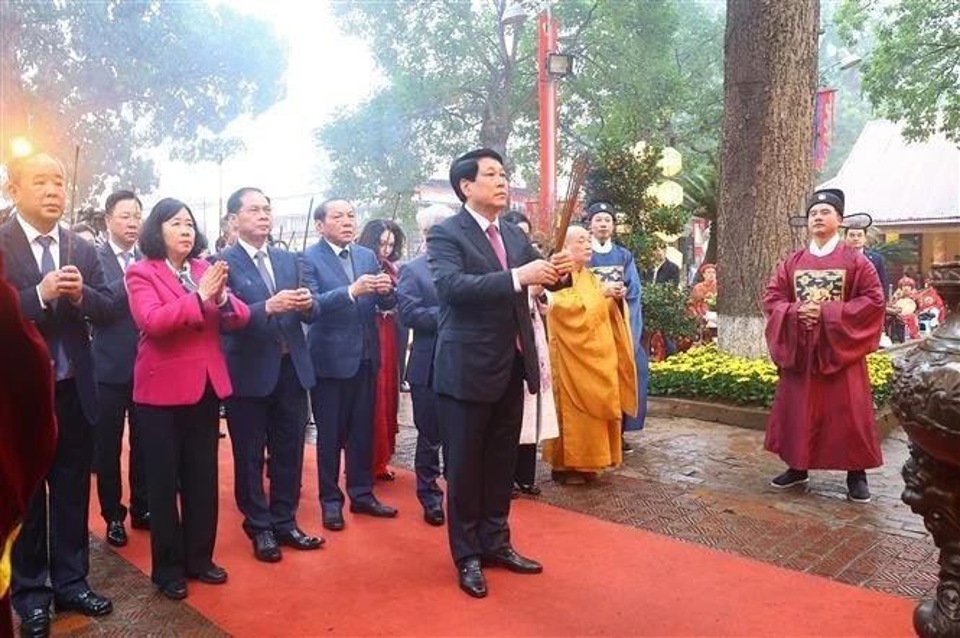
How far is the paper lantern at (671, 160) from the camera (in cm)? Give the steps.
Edge pixels: (669, 146), (669, 177)
Physical span ≈ 33.2 cm
Span in pixels = 177 − 146 = 31 px
Focal length ≈ 790 px
Distance from the camera = focal length × physical span ÷ span in pixels = 790 × 33.2 ÷ 31 = 846.1 cm
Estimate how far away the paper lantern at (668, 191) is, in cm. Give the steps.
Edge pixels: (656, 193), (683, 193)
Physical span ≈ 28.0 cm
Span in pixels = 683 − 656 = 27 px
Distance from the camera = focal length × physical span ÷ span in pixels = 790 × 28.0 ÷ 27 = 819.3 cm
